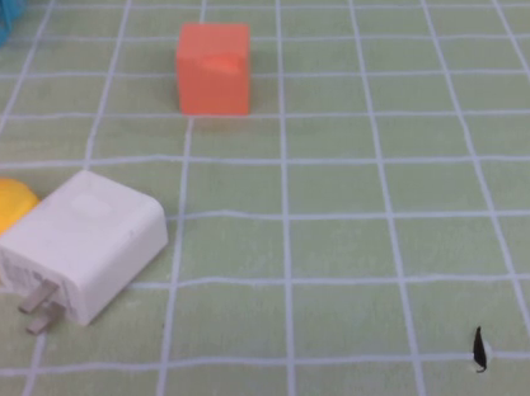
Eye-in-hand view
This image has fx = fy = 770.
Test: the white charger near [81, 243] width greater than 100 mm?
No.
